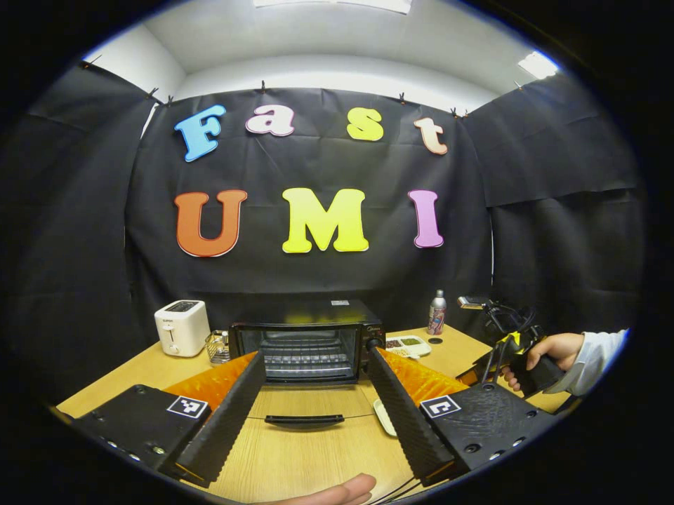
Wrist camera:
- How far from the camera would you say point (182, 262) is? Use meters. Round it. Return JSON.
- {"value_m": 0.71}
- Which is nearer in depth, point (417, 254) or point (198, 297)? Return JSON.
- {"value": "point (198, 297)"}
- Can you measure point (198, 297) to point (356, 236)? Use meters. Round it. Return JSON.
- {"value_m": 0.67}
